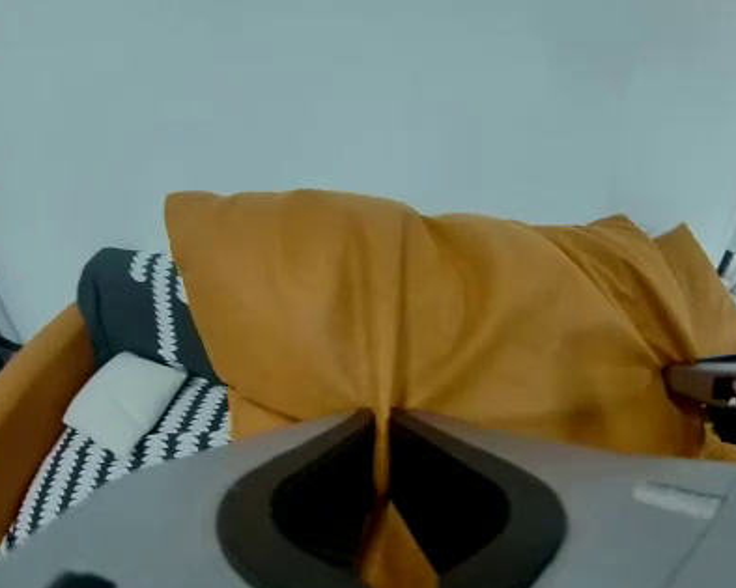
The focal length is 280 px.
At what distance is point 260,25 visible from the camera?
35.2cm

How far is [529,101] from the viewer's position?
0.447 metres

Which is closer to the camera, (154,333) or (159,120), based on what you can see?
(159,120)

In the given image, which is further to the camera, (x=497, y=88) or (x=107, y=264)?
(x=107, y=264)

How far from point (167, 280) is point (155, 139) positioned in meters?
0.300

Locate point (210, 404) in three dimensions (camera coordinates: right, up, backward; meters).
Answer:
(-0.363, -0.259, -0.585)

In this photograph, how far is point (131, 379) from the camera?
53.7 centimetres

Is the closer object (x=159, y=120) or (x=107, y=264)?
(x=159, y=120)

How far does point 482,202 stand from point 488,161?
0.089 metres

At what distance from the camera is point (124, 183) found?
1.577ft

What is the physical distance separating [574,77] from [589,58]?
6.3 cm

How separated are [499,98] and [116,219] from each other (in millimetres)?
883

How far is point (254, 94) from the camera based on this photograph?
423 mm

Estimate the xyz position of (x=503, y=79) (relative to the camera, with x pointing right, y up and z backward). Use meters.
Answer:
(0.262, 0.410, -0.425)

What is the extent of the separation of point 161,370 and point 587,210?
3.661ft

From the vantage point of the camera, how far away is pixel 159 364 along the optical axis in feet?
1.969

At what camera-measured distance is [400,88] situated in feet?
1.431

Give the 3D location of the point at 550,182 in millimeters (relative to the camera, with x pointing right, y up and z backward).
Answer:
(411, 249, -541)

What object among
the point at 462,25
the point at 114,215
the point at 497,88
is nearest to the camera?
the point at 462,25

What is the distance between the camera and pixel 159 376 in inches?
22.64

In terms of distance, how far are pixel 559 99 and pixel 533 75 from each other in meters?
0.081

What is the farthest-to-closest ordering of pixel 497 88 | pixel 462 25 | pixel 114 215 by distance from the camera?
pixel 114 215
pixel 497 88
pixel 462 25

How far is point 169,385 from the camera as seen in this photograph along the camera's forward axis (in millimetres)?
573
